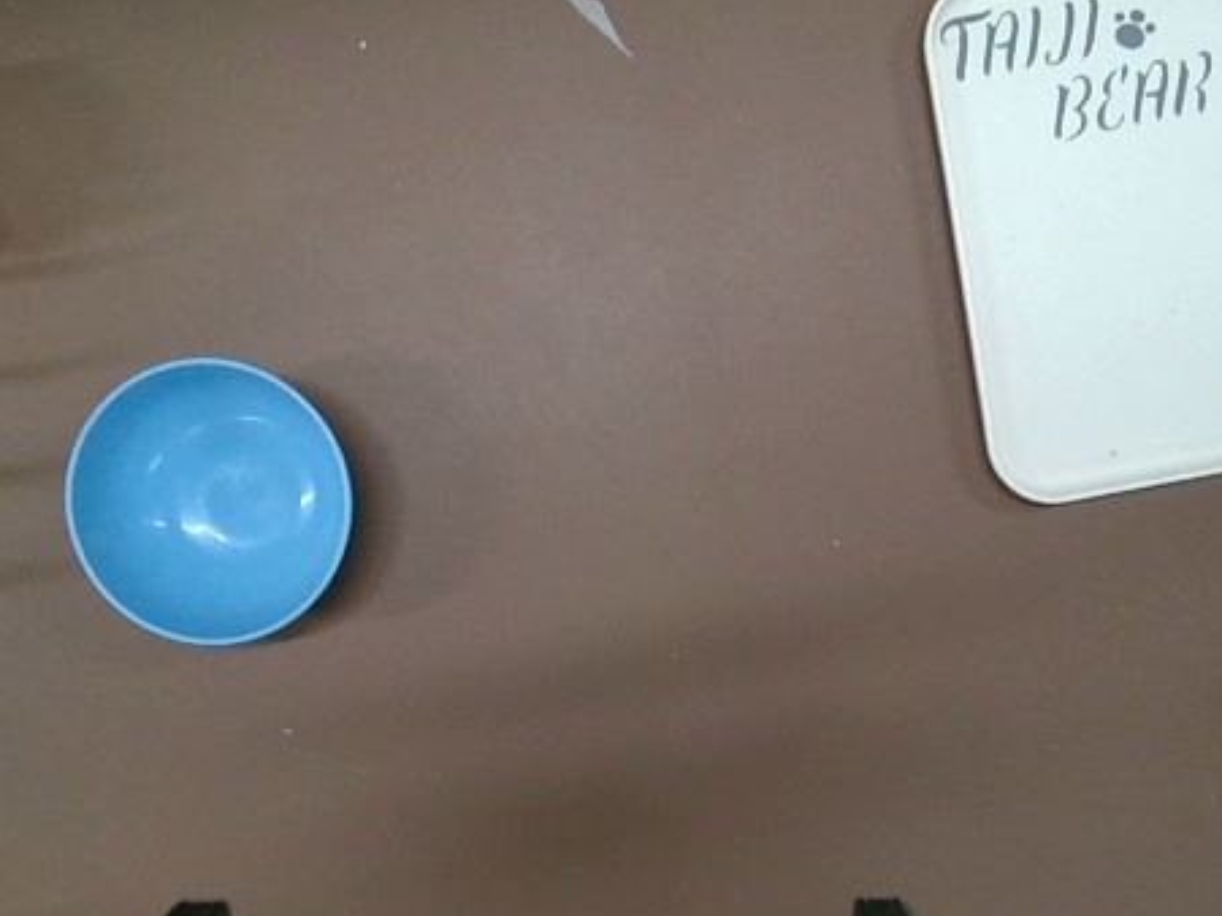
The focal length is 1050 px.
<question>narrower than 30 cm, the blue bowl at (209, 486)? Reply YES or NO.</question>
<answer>YES</answer>
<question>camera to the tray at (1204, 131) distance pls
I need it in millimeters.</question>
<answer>Roughly 519 mm from the viewpoint.</answer>
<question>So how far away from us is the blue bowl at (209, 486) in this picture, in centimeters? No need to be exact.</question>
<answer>Roughly 52 cm.</answer>
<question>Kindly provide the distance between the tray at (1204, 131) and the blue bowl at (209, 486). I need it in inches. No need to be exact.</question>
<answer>It comes to 21 in.</answer>
